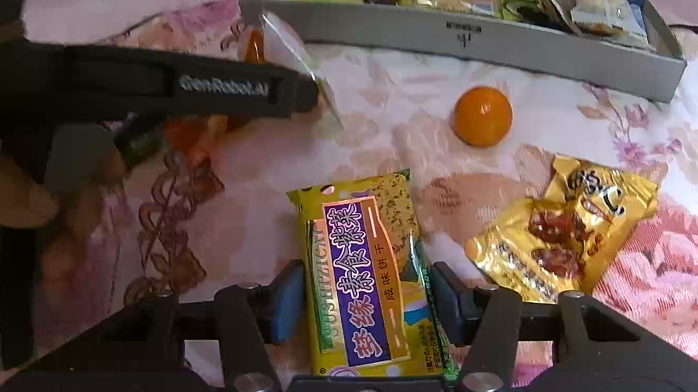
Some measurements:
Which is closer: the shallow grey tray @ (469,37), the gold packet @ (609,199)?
The gold packet

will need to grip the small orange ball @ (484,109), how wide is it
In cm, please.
3.3 cm

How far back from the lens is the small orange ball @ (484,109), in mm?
204 mm

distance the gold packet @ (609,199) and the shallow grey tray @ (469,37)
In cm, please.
14.4 cm

